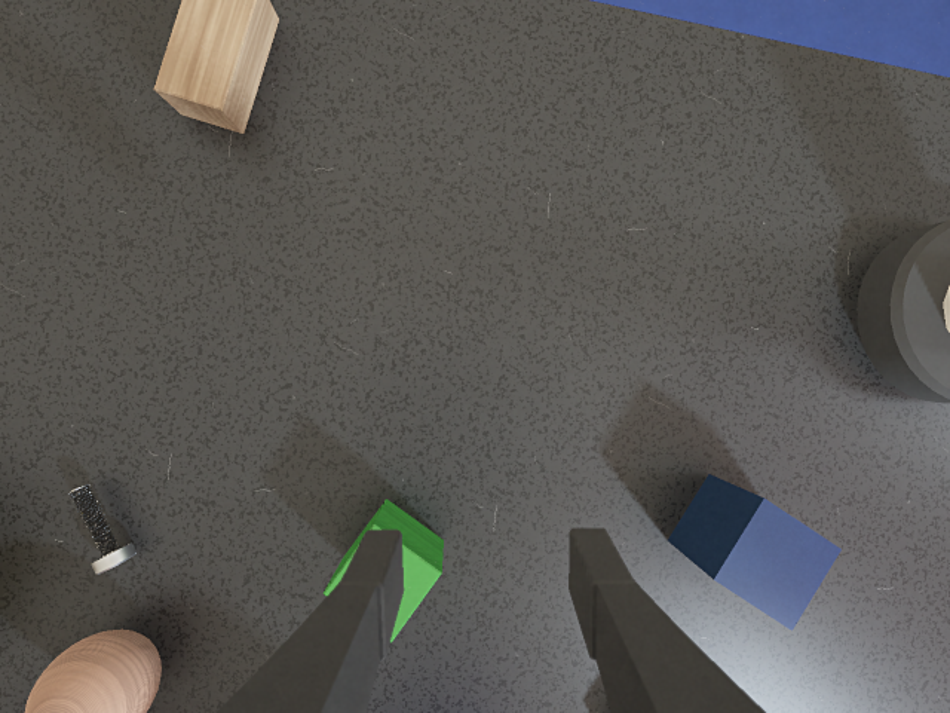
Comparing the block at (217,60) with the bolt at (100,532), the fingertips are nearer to the bolt.
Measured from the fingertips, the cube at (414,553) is 3 inches away.
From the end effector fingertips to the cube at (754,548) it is 5 inches.
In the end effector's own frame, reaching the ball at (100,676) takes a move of 6 inches left, 3 inches down and 2 inches forward.
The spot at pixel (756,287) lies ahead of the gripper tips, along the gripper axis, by 5 inches.
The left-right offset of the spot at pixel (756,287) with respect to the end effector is 5 inches right.
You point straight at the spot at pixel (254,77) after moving 4 inches left and 7 inches up.
